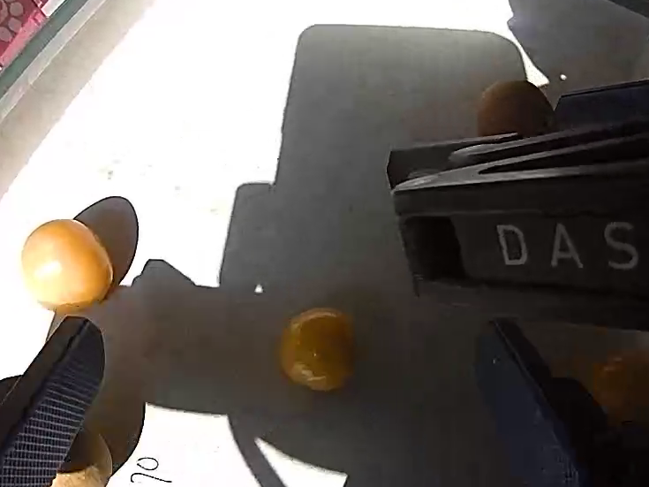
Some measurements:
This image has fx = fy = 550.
To shrink the gap between the orange fruit at pixel (67,262) and the brown kiwi, which way in the picture should the orange fruit at pixel (67,262) be slid, left or right?
=> right
If a laser pointer's dot moved from the brown kiwi to the orange fruit at pixel (67,262) on a screen displaying this picture, would it travel left or right?
=> left
Is it true that the part of the shallow white box at pixel (71,118) is anywhere but the right half of the image?
=> yes
